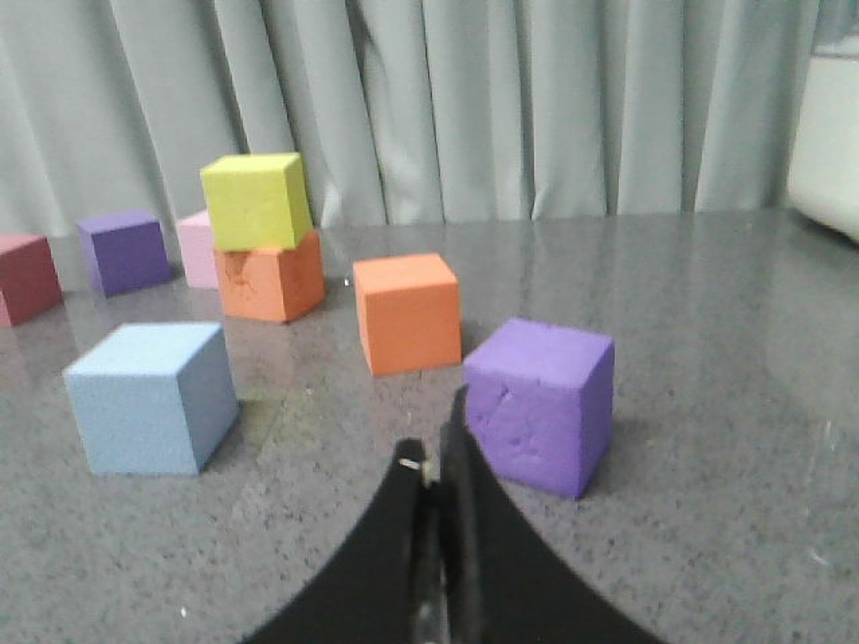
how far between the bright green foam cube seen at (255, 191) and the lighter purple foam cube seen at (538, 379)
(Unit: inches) 11.3 inches
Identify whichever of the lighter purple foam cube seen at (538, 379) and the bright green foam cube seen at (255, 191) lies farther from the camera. the bright green foam cube
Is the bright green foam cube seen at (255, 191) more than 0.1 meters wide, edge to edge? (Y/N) N
